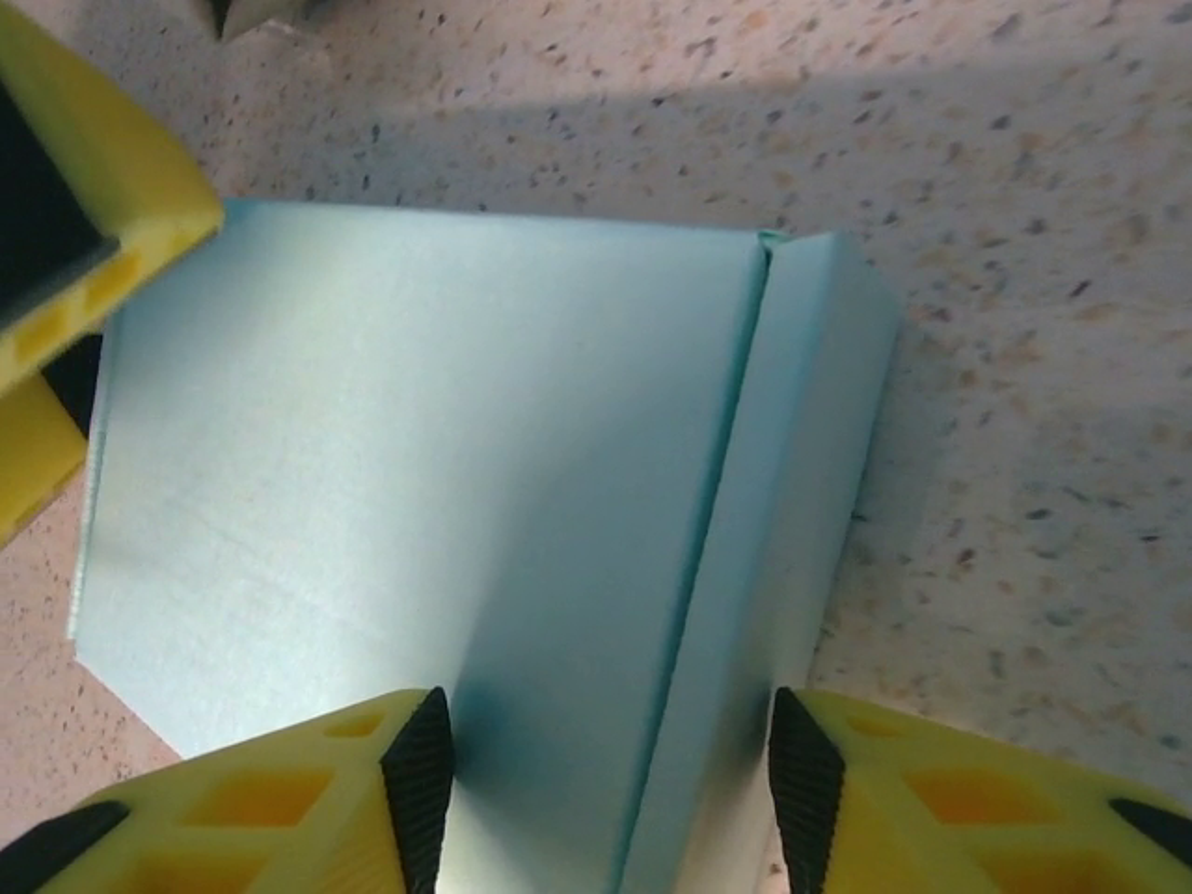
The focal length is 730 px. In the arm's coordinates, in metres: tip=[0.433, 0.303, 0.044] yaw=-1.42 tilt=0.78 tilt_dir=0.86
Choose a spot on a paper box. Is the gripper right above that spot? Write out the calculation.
Paper box: at (531, 466)
Going straight down, the gripper lands at: (609, 725)
Offset right in the image ≈ -0.003 m
Offset up in the image ≈ 0.033 m
Image right, in the arm's axes = (cos(yaw), sin(yaw)) = (cos(-1.42), sin(-1.42)) = (0.150, -0.989)
Image up, in the arm's axes = (-sin(yaw), cos(yaw)) = (0.989, 0.150)
Move = offset right * image right + offset up * image up = -0.003 * (0.150, -0.989) + 0.033 * (0.989, 0.150) = (0.032, 0.008) m
Target = tip + move = (0.433, 0.303) + (0.032, 0.008) = (0.465, 0.311) m
Distance to move = sqrt(0.032^2 + 0.008^2) = 0.033 m
Lined up (within 0.02 m)? 0.033 >= 0.02, so no
